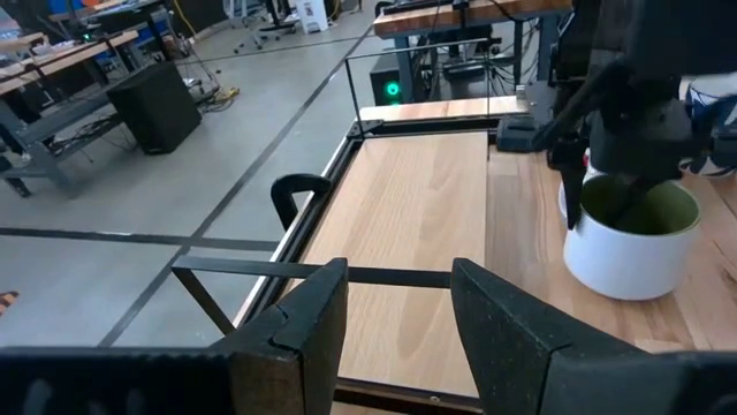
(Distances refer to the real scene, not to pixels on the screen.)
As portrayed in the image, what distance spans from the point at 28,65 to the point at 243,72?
230.8 centimetres

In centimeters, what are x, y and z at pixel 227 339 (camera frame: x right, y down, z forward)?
(-2.4, 2.1, 6.2)

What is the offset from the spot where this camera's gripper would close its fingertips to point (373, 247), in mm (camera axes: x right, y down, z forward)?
(-7, 22, 308)

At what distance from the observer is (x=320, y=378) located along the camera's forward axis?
7.1cm

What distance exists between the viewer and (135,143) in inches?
138.44

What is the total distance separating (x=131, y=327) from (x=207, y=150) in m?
1.775

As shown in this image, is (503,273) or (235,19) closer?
(503,273)

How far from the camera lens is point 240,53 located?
16.535 feet

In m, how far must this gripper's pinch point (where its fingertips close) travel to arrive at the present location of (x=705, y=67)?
0.201

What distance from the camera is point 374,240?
0.428m

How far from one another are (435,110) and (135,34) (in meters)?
3.509

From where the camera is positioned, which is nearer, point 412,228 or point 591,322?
point 591,322

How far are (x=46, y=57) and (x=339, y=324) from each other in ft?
11.992

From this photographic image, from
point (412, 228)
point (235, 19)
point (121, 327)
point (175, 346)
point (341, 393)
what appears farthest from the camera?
point (235, 19)

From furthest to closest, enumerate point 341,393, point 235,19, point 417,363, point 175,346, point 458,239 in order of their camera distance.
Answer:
point 235,19
point 175,346
point 458,239
point 341,393
point 417,363

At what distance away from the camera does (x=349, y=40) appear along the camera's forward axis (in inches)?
184.80

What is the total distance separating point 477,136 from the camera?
0.559m

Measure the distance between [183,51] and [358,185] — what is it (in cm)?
484.3

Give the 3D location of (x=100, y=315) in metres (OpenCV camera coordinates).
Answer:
(-1.300, 0.502, 1.776)

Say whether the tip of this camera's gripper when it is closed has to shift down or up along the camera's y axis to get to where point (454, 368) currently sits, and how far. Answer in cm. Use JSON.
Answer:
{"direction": "down", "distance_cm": 10.4}

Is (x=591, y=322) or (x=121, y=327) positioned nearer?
(x=591, y=322)

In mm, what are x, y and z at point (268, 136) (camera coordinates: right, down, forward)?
(-830, -603, 3032)

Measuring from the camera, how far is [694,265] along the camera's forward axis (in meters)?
0.369

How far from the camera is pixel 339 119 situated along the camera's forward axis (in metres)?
2.995

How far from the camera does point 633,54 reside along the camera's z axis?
19.8 centimetres

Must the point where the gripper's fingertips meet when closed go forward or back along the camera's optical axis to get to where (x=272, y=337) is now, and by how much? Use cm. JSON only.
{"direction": "back", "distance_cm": 4.7}

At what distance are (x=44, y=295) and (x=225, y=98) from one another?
8.416 ft
